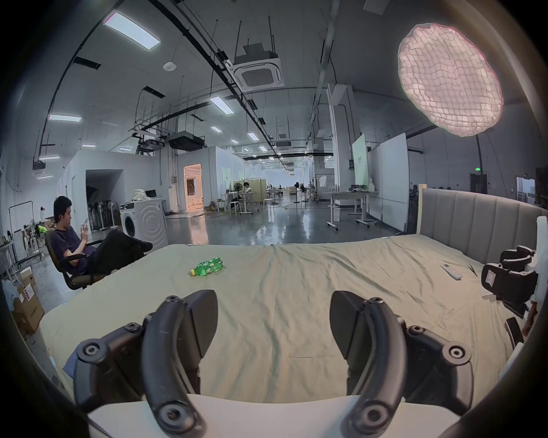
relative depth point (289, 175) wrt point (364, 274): 660.6 cm
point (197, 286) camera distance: 56.6 cm
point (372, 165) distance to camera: 345.8 cm
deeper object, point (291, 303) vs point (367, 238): Point (367, 238)
